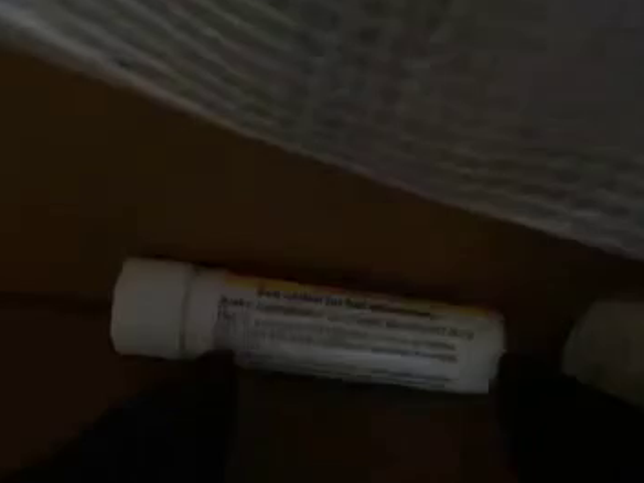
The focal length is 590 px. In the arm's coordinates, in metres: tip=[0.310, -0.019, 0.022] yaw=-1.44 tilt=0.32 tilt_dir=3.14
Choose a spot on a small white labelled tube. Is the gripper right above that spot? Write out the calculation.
Small white labelled tube: pixel (304, 328)
Going straight down, the gripper lands at: (371, 371)
Error right in the picture ≈ -0.013 m
Error up in the picture ≈ 0.008 m
Picture right, in the arm's axes = (cos(yaw), sin(yaw)) = (cos(-1.44), sin(-1.44)) = (0.130, -0.991)
Picture up, in the arm's axes = (-sin(yaw), cos(yaw)) = (0.991, 0.130)
Move = error right × picture right + error up × picture up = -0.013 × (0.130, -0.991) + 0.008 × (0.991, 0.130) = (0.006, 0.014) m
New position = tip + move = (0.310, -0.019) + (0.006, 0.014) = (0.316, -0.005) m
Distance to move = √(0.006² + 0.014²) = 0.015 m
Lined up (within 0.02 m)? 0.015 < 0.02, so yes
